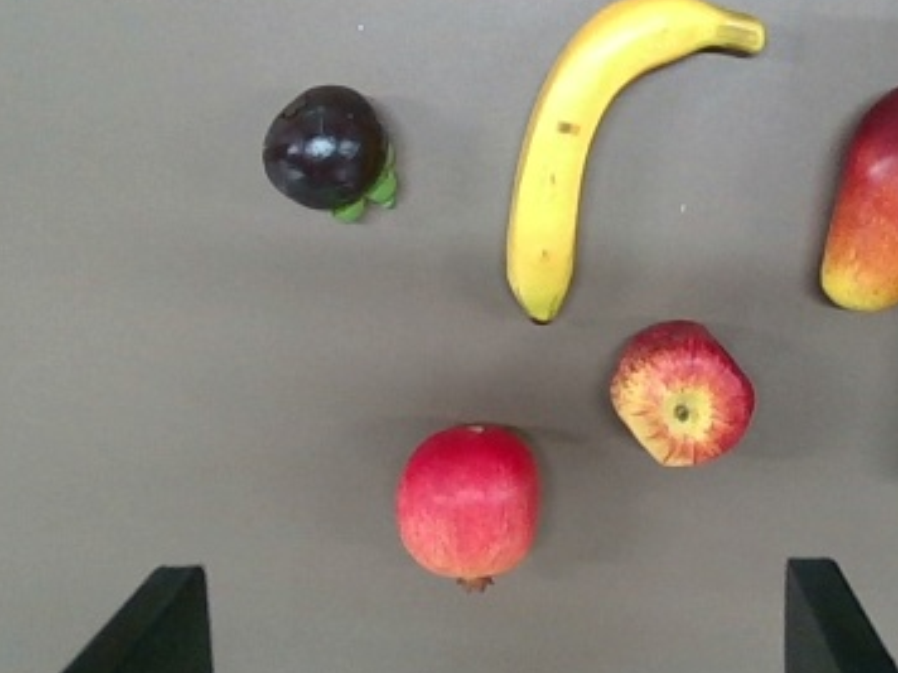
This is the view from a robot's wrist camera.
**In a mirrored copy of this image, which would be further left, the apple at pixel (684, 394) or the pomegranate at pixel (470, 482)? Format: JSON**
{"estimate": "the apple"}

**A puck slides from the apple horizontally toward the left border of the image. Will it go over the image's central vertical line? Format: JSON**
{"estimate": "yes"}

**Which way in the image should the pomegranate be dragged so it ends up nearer the banana, right or left? Format: JSON**
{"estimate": "right"}

